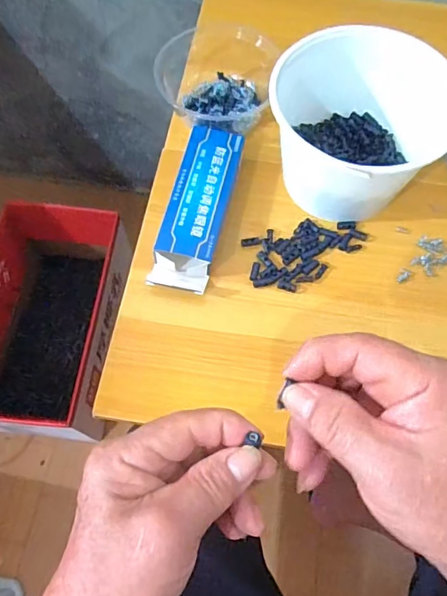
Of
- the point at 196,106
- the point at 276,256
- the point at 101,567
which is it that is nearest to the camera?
the point at 101,567

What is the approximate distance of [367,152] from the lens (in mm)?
505

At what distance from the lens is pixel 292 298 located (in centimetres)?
45.6

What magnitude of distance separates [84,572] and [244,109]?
1.565 feet

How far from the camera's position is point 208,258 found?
0.445 metres

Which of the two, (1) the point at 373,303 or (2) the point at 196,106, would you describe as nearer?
(1) the point at 373,303

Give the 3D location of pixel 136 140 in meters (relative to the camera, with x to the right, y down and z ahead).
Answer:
(-0.172, -0.312, 0.945)

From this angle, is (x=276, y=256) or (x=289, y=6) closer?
(x=276, y=256)

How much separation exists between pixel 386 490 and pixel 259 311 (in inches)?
10.35

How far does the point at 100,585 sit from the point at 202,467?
0.212 ft

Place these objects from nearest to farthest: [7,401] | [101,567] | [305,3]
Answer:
[101,567]
[305,3]
[7,401]

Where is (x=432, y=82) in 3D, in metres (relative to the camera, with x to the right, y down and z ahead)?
(0.187, -0.193, 0.426)

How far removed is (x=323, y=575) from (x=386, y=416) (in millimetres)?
734

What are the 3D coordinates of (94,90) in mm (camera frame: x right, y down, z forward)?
(-239, -384, 880)

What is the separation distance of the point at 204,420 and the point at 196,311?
0.226 metres

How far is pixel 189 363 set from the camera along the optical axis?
0.436m

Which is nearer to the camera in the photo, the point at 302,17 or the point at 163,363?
the point at 163,363

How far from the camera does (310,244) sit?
477 millimetres

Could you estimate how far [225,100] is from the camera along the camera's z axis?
543mm

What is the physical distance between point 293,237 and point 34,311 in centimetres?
61.2

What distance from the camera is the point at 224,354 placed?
1.440ft

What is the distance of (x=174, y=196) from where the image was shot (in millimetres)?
468

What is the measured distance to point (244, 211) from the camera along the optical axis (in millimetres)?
500
